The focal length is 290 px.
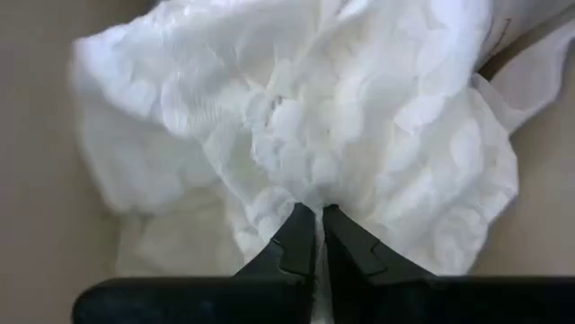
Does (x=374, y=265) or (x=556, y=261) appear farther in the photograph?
(x=556, y=261)

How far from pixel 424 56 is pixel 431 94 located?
1.5 centimetres

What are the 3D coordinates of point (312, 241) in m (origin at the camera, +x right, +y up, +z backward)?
(0.006, -0.020, -0.074)

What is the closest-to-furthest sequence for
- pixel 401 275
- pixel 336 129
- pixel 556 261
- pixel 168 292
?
pixel 168 292 → pixel 401 275 → pixel 336 129 → pixel 556 261

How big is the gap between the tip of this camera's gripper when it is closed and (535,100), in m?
0.148

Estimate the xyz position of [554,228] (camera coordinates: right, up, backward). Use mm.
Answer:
(148, -35, -161)

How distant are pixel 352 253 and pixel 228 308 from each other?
0.039 m

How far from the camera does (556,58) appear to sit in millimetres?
156

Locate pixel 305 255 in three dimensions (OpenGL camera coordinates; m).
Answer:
(0.004, -0.020, -0.066)

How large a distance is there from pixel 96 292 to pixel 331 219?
0.064 m

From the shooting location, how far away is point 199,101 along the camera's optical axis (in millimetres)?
117

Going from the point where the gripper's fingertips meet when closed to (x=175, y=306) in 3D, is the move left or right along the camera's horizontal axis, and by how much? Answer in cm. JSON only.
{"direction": "left", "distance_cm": 2.4}

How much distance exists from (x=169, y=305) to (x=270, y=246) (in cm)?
3.7

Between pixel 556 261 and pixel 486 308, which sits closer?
pixel 486 308

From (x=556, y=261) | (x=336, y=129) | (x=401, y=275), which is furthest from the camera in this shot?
(x=556, y=261)

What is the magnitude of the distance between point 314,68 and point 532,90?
0.135 meters

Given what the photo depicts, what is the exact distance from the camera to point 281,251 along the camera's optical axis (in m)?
0.067

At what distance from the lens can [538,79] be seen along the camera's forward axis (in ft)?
0.528

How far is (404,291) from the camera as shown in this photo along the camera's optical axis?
43mm

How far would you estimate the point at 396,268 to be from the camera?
6.0cm

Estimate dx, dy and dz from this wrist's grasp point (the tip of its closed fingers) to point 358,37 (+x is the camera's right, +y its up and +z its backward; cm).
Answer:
(1.7, 6.9, -0.4)

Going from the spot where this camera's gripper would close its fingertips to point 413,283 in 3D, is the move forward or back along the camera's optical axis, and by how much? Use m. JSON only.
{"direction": "back", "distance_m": 0.069}

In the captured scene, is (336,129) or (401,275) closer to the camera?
(401,275)

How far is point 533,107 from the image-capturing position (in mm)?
161

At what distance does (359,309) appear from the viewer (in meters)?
0.061

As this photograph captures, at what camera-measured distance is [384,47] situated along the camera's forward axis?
0.114m

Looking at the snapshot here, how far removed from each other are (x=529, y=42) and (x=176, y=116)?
0.194m
